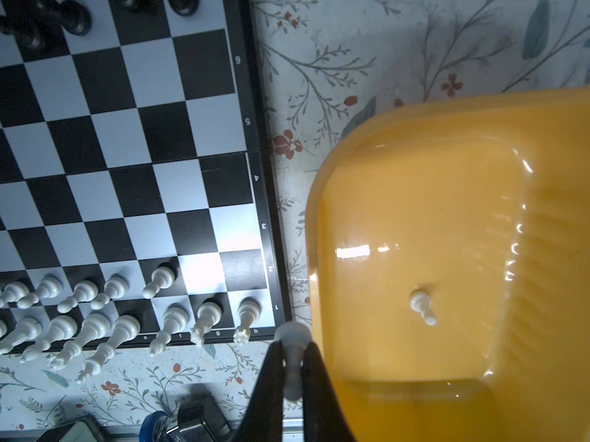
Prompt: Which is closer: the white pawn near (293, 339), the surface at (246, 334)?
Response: The white pawn near (293, 339).

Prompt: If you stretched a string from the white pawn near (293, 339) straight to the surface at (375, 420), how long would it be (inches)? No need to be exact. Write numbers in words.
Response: Seven inches.

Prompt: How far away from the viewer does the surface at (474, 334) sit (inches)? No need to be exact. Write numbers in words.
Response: Eight inches.

